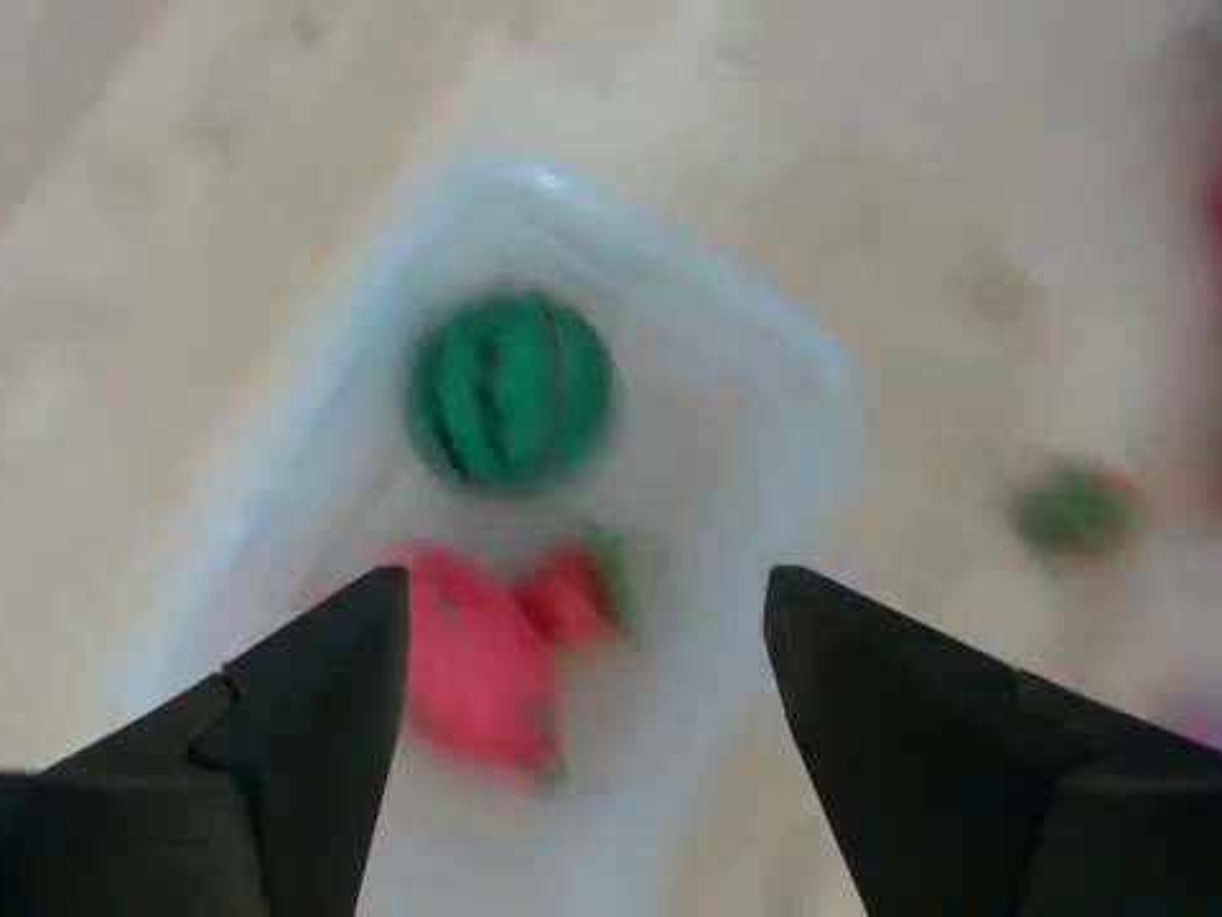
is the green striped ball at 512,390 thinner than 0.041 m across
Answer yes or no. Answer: no
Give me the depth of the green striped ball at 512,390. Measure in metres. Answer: approx. 0.213 m
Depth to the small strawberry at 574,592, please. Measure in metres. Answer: approx. 0.241 m
